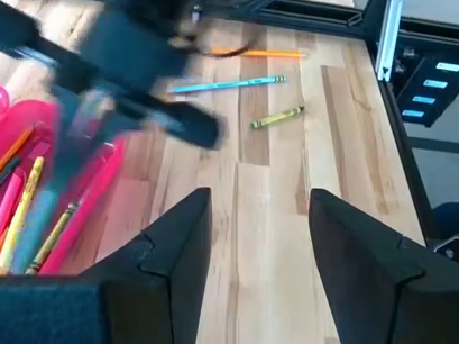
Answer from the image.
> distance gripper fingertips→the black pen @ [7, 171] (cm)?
38.1
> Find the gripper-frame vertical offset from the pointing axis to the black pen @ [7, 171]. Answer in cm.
down by 10.6
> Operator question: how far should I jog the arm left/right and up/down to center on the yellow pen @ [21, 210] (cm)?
left by 22.3, down by 13.1
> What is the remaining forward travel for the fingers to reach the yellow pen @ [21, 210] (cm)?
22.2
